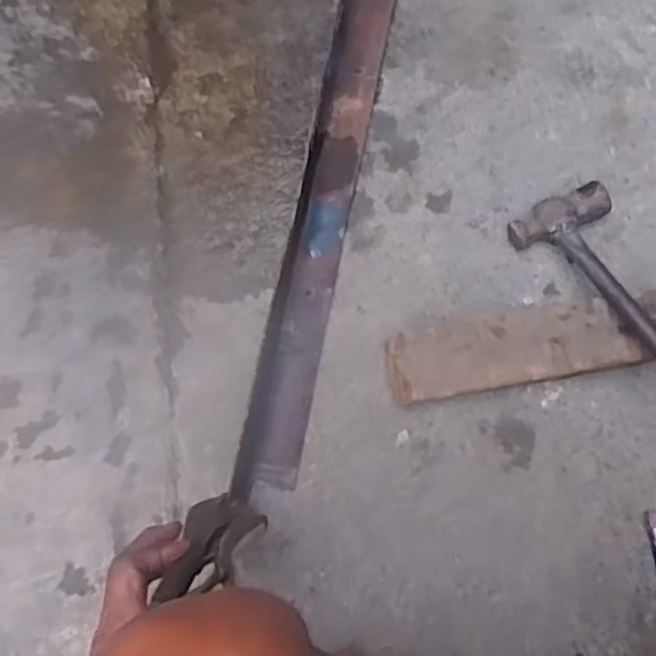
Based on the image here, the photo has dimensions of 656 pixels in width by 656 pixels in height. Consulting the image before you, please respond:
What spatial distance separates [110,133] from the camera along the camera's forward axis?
775mm

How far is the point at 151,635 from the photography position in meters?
0.290

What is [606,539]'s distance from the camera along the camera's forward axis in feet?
2.009

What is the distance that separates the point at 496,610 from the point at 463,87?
53.5 cm

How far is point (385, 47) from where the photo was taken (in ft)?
2.476

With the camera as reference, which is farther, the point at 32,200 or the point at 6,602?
the point at 32,200

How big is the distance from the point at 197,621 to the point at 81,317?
49.9cm

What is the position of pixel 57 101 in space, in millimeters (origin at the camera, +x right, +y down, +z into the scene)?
(-292, -252, 792)

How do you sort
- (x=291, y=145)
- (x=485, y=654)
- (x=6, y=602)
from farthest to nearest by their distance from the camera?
1. (x=291, y=145)
2. (x=6, y=602)
3. (x=485, y=654)

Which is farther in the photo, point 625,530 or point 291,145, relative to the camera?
point 291,145

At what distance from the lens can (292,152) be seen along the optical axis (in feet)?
2.440

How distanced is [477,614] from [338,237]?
38.6 cm

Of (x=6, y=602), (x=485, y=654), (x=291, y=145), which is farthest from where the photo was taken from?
(x=291, y=145)

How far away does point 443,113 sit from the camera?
730 millimetres

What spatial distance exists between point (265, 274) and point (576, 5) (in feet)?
1.526

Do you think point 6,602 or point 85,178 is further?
point 85,178

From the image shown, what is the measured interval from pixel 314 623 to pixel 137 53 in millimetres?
630

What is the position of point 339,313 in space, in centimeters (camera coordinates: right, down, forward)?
(1.5, -1.6, 69.5)

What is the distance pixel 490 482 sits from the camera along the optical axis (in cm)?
63.8

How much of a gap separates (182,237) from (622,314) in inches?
17.77

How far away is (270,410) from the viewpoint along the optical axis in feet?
2.215

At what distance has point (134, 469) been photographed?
27.08 inches

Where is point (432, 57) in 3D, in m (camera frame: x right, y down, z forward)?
(0.119, -0.305, 0.747)
